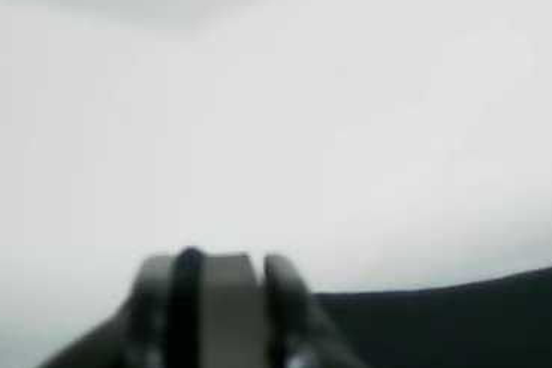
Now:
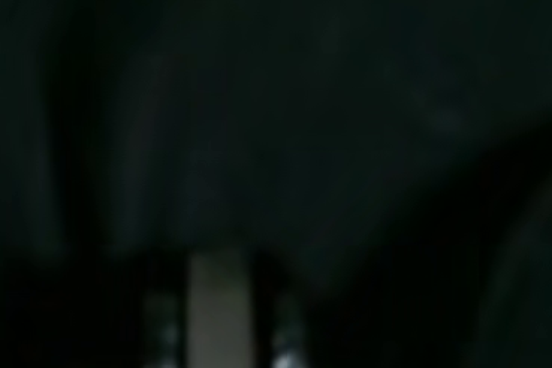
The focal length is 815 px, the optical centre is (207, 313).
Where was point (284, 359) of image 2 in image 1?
on the gripper
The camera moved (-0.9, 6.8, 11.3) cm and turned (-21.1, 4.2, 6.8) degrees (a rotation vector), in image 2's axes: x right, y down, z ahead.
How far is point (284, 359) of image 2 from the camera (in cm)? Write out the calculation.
In image 1: it moves with the camera, so can't triangulate
Depth by eye: about 9.8 cm
